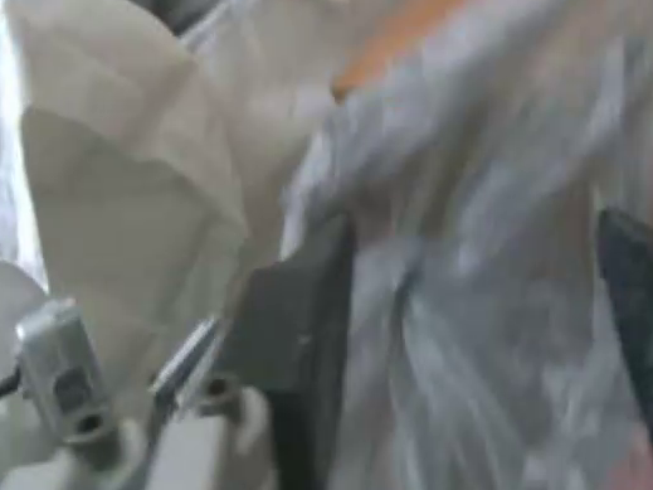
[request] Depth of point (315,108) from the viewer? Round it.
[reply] 50 cm
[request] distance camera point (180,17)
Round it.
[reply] 53 cm
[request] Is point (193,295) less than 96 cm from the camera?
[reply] yes
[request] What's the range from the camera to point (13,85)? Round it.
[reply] 31 cm
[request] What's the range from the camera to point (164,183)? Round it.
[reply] 37 cm
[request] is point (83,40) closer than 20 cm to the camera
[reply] no
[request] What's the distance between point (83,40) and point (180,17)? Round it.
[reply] 20 cm
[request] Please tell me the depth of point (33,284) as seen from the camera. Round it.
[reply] 36 cm
